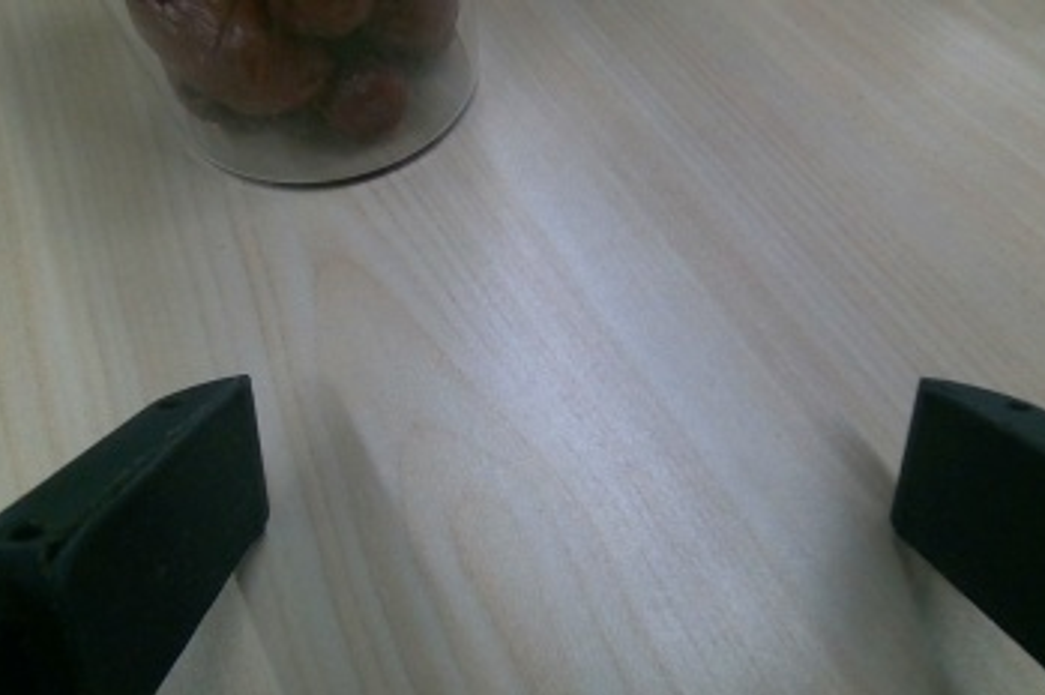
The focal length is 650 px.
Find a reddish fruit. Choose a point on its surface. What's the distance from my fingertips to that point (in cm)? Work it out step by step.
Where the fingertips would meet: pixel (571, 396), depth ≈ 11.2 cm
Reddish fruit: pixel (363, 109), depth ≈ 11.5 cm
Forward = object depth − fingertip depth = 11.5 − 11.2 = 0.3 cm
Right of the fingertips ≈ -3.7 cm
Down from the fingertips ≈ -5.1 cm
Total distance = √(forward² + right² + down²) = √(0.3² + (-3.7)² + (-5.1)²) = 6.3 cm
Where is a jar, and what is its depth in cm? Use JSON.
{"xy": [312, 88], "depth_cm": 10.9}
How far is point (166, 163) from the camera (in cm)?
12.9
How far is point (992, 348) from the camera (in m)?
0.109
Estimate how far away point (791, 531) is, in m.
0.095
